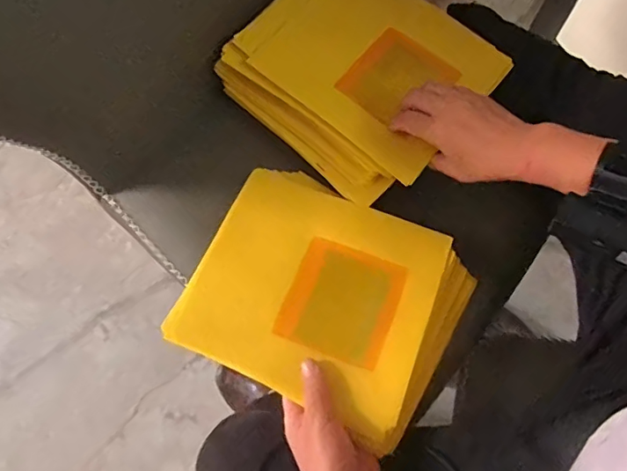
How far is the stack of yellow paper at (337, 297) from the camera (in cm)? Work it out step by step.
Opposite edges: (214, 237), (440, 360)
Actual size ≈ 24.7 cm
Size in pixels = √((440 − 214)² + (360 − 237)²) = 257 px
Focal length ≈ 500 px
Depth = focal length × actual size / size in pixels = 500 × 24.7 / 257 = 48.1 cm
